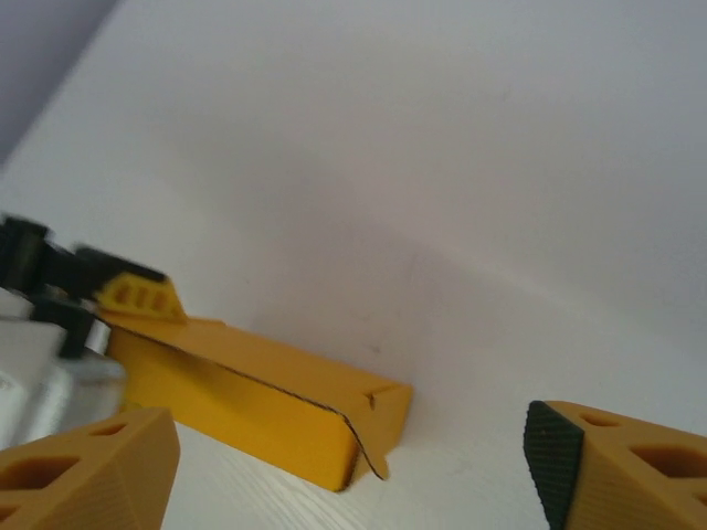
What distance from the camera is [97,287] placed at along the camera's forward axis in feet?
0.62

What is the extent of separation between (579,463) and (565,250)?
8.44 inches

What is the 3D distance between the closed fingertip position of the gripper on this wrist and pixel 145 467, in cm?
4.3

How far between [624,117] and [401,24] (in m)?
0.20

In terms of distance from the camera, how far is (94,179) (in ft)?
1.56

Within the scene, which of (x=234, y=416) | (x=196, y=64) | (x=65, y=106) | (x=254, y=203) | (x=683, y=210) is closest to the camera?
(x=234, y=416)

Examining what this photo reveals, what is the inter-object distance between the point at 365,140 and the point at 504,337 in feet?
0.62

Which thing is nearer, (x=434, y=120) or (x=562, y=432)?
(x=562, y=432)

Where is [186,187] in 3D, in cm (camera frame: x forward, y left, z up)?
(41.5, 16.4, 7.4)

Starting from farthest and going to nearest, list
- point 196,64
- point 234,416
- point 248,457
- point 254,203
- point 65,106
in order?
1. point 65,106
2. point 196,64
3. point 254,203
4. point 248,457
5. point 234,416

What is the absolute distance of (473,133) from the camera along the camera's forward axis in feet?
1.03

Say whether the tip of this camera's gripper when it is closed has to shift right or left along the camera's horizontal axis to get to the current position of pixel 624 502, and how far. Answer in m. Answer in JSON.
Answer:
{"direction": "right", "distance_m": 0.039}

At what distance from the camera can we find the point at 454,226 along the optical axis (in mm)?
298

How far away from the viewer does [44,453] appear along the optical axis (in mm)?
71

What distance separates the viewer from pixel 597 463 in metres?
0.07

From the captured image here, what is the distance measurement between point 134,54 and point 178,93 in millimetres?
125

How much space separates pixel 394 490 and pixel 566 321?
0.470 ft

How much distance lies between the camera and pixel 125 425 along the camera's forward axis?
8.1cm

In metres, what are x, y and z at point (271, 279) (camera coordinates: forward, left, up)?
(0.341, 0.067, -0.012)

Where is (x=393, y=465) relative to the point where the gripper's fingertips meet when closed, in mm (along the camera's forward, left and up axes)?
(169, -22, -87)

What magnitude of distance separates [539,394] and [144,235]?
367mm

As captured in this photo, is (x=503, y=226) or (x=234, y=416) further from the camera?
(x=503, y=226)

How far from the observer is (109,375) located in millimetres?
148

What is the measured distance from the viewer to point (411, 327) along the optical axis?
0.29 meters

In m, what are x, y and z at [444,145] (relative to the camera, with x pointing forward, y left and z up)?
(0.321, -0.066, 0.089)

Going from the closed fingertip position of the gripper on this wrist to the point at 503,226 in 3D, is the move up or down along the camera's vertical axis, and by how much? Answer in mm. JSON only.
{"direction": "up", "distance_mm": 60}

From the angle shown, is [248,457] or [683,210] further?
[248,457]
